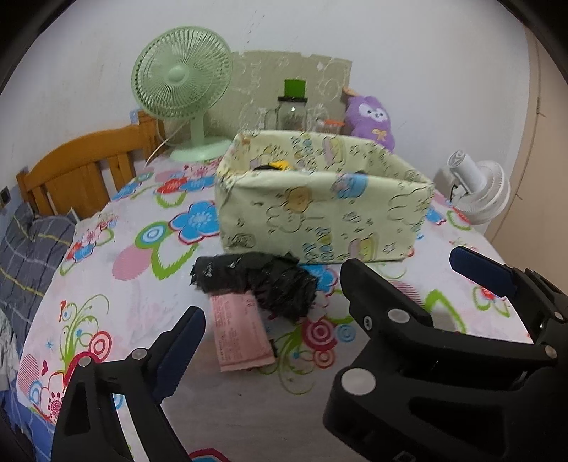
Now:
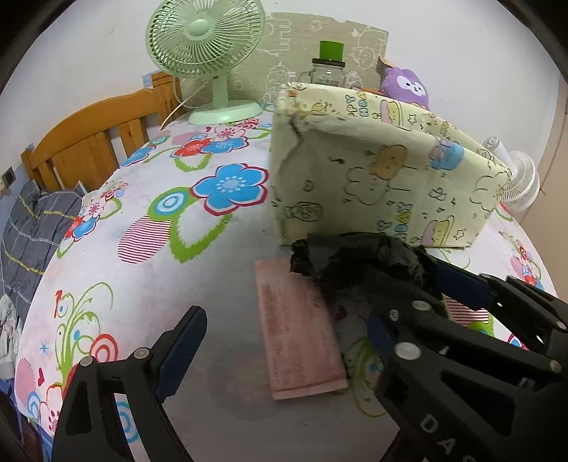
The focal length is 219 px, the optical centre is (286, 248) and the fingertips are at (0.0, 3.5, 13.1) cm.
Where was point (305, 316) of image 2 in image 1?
[241, 313]
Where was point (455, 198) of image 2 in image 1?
[371, 218]
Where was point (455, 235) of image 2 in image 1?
[384, 250]
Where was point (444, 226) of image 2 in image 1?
[369, 243]
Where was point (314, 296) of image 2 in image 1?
[248, 299]
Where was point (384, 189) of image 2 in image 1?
[300, 219]
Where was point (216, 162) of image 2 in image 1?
[190, 200]
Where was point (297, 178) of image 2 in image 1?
[232, 218]
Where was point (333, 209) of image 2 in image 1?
[263, 238]
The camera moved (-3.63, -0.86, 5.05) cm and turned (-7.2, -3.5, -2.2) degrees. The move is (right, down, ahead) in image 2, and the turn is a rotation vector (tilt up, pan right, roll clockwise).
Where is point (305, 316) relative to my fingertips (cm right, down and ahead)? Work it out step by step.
Same point in image 1: (241, 313)
Lens distortion: small
Corrected for the turn = (241, 313) rotated by (7.2, 3.5, 2.2) degrees = (254, 282)
Parallax in x = 254 - 305 = -51 px
Pixels from centre = 254 - 286 = -32 px
Depth = (focal length × move right - pixels from centre × move ahead) / parallax = (219 × (-3.63) - (-32) × 5.05) / (-51) = (-794.97 - (-161.6)) / (-51) = -633.37 / (-51) = 12.4 cm
Right of the camera ≈ 1.1 cm
Down from the camera ≈ 4.0 cm
From the fingertips = (right, down, depth) - fingertips = (1.1, 4.0, 12.4) - (0.0, 3.5, 13.1) = (1.1, 0.5, -0.7) cm
Between the fingers? yes
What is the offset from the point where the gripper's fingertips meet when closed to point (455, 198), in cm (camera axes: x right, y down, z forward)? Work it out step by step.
Same point in image 1: (371, 218)
Lens distortion: too large to triangulate
Depth ≈ 12.0 cm
Right of the camera ≈ 12.2 cm
Down from the camera ≈ -3.6 cm
From the fingertips = (right, down, depth) - fingertips = (12.2, -3.6, 12.0) - (0.0, 3.5, 13.1) = (12.2, -7.1, -1.1) cm
Between the fingers? no
